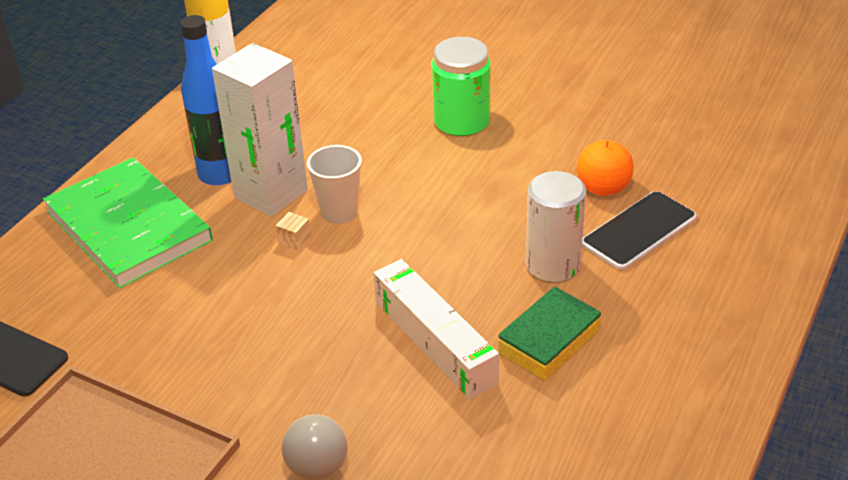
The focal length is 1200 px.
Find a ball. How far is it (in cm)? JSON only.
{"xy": [314, 447], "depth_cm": 117.3}
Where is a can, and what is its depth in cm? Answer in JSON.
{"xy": [555, 226], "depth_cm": 136.4}
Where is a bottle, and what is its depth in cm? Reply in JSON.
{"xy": [203, 104], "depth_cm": 150.3}
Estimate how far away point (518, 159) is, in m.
1.610
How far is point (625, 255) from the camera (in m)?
1.446
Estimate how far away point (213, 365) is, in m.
1.341
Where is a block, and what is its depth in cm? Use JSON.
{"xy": [293, 231], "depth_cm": 146.6}
